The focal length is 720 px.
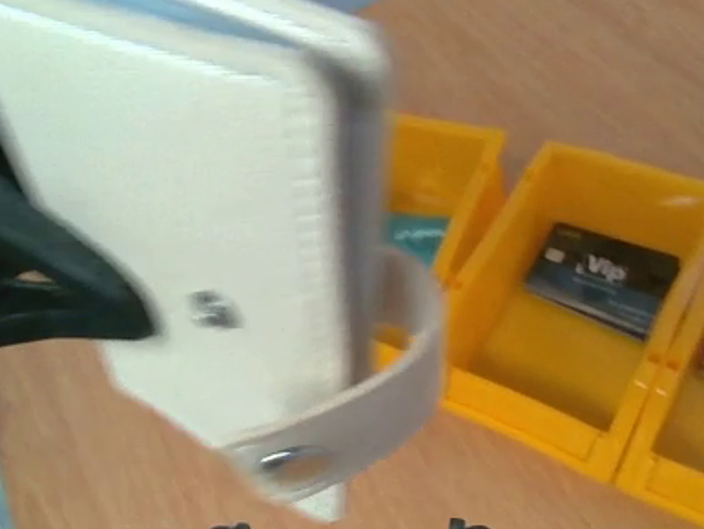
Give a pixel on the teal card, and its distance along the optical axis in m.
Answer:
[409, 234], 0.539 m

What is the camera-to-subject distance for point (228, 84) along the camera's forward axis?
0.09m

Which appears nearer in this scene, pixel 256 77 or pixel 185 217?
pixel 256 77

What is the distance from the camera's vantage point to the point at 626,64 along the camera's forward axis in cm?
59.7

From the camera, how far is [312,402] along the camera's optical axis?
0.12m

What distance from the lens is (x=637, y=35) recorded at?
61.4cm

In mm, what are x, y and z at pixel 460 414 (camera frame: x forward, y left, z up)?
(454, -69, -96)

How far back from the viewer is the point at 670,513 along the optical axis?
0.39m

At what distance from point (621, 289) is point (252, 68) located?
0.42m

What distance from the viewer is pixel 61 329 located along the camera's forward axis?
0.16m

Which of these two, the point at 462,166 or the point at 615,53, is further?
the point at 615,53

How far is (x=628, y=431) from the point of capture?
0.37m

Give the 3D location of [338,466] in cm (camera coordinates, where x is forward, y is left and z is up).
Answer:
(12.0, 0.2, -3.4)

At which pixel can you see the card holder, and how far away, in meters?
(159, 186), 0.112 meters

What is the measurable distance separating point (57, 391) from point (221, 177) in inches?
19.26

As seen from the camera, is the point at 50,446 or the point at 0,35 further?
the point at 50,446

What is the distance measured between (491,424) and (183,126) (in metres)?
0.35

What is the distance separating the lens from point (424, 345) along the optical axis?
117 mm

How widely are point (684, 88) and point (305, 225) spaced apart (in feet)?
1.83
